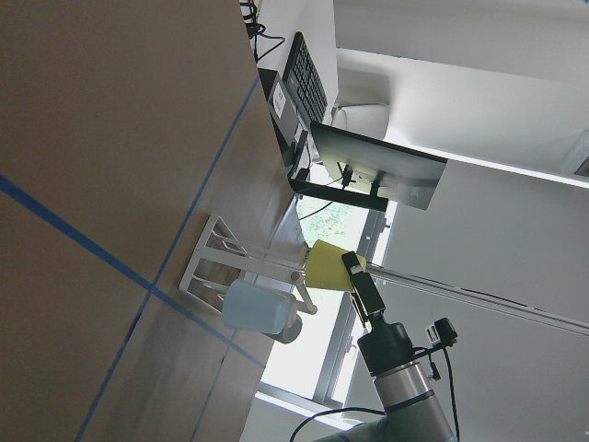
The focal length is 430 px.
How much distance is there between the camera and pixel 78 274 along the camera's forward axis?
17.40 inches

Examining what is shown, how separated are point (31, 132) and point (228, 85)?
0.344 metres

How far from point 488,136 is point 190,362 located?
2.318 m

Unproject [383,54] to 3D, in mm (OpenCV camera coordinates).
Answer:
(452, -863, 2191)

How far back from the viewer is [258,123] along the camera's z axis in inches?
30.90

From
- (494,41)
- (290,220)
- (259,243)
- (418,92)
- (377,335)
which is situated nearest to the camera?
(377,335)

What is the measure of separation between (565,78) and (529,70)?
0.524ft

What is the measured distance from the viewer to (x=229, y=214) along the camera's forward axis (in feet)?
2.514

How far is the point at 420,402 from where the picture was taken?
57.2 centimetres

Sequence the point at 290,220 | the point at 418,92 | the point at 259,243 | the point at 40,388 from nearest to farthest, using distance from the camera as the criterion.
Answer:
the point at 40,388
the point at 259,243
the point at 290,220
the point at 418,92

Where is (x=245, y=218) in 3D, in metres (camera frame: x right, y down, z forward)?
(-0.097, -0.009, 0.838)

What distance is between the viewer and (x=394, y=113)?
259.5 centimetres

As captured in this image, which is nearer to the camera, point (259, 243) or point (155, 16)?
point (155, 16)

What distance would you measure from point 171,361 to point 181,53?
0.466 meters

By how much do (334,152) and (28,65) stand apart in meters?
0.819

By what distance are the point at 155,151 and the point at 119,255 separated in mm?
130

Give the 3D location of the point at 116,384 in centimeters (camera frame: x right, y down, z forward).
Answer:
(-23.2, 20.9, 55.6)

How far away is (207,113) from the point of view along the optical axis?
23.89 inches

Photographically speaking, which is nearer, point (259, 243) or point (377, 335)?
point (377, 335)

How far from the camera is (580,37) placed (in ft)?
6.629

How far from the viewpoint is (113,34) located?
40.5 centimetres

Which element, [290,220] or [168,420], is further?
[290,220]

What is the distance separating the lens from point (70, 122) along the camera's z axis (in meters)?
0.383
